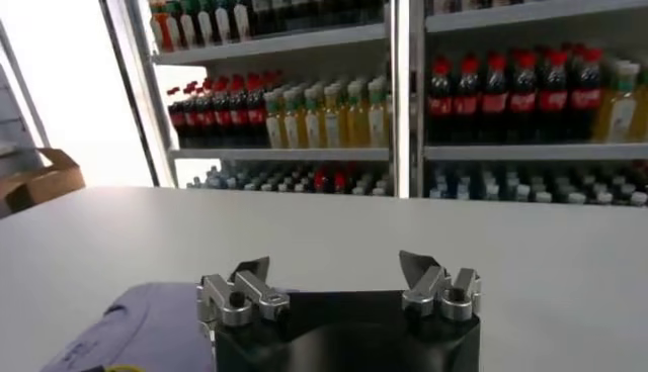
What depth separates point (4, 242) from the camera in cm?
55.7

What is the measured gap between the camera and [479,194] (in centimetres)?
105.1

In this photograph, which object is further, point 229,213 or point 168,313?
point 229,213

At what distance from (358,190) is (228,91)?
23.68 inches

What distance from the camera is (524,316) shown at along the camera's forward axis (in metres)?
0.297

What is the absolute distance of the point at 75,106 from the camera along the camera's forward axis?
2.349m

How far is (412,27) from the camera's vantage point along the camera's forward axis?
865 mm

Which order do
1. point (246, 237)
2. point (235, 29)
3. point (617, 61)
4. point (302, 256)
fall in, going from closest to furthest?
point (302, 256), point (246, 237), point (617, 61), point (235, 29)

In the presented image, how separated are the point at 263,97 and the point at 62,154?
2.149 meters

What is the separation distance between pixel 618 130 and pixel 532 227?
0.671 metres

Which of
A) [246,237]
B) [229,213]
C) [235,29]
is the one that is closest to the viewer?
[246,237]

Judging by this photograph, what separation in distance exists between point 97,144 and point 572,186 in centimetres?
280.8

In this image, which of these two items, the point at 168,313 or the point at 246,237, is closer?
the point at 168,313

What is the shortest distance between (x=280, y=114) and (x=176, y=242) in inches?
29.53

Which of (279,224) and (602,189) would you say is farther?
(602,189)

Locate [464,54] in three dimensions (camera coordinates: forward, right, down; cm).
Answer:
(115.7, 47.3, -47.1)

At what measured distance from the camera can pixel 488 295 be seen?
325 mm

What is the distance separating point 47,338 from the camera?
1.106 feet

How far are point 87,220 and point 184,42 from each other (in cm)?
85.6

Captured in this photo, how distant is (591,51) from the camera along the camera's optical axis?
85.0 cm

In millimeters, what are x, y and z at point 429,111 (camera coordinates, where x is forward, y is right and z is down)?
(997, 304, -233)

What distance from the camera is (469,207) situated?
492 millimetres

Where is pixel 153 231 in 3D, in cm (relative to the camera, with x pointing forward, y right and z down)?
(53.2, -27.7, 6.7)
